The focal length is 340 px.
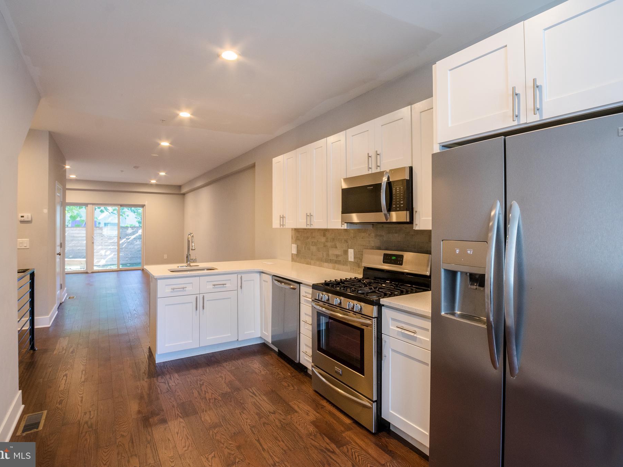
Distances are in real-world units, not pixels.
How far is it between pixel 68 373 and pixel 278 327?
78.0 inches

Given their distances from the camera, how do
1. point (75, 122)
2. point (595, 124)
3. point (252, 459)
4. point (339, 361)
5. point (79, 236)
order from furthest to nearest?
1. point (79, 236)
2. point (75, 122)
3. point (339, 361)
4. point (252, 459)
5. point (595, 124)

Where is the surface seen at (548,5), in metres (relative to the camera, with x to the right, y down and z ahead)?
(1.39, -1.33, 2.02)

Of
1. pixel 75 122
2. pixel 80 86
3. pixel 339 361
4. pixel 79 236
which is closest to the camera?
pixel 339 361

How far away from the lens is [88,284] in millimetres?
8064

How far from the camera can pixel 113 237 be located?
1044 centimetres

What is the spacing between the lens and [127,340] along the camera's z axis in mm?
4124

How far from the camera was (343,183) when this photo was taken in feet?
9.65

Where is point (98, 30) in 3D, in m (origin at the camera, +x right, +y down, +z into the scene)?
(-1.41, -1.34, 2.27)

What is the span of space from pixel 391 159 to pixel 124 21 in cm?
197

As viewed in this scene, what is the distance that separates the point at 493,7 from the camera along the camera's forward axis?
2049 mm

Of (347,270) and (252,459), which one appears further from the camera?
(347,270)

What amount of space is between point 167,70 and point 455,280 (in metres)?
2.70

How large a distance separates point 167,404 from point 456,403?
213 cm

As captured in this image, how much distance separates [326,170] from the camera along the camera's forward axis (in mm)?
3272

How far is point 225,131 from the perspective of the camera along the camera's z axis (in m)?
4.64

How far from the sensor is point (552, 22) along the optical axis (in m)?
1.37

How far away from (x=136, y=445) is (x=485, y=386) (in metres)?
2.08

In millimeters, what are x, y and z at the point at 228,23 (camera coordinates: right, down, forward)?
(-530, -1335, 2187)

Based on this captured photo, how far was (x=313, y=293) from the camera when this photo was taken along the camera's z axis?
9.36 ft

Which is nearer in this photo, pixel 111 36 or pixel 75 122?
pixel 111 36

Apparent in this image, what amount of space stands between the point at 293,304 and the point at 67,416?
1888 millimetres

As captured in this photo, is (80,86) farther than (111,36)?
Yes
